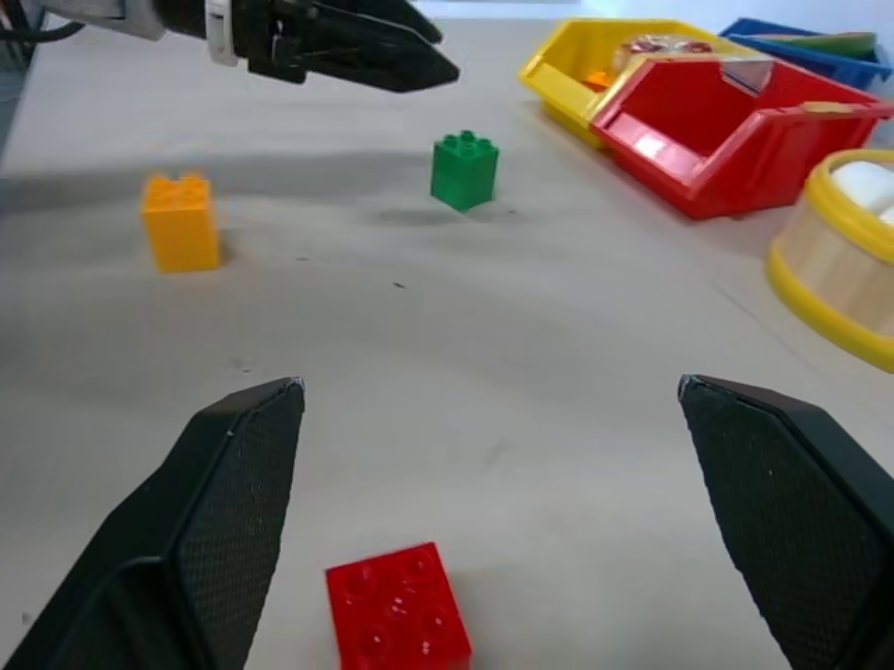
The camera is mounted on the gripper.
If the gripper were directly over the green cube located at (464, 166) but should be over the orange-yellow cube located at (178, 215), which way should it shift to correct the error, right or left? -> left
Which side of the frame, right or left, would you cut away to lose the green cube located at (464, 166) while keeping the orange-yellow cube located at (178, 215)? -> right
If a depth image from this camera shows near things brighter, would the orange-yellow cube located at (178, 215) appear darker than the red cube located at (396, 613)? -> yes
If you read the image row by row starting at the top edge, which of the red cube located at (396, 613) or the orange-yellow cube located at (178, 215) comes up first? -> the orange-yellow cube
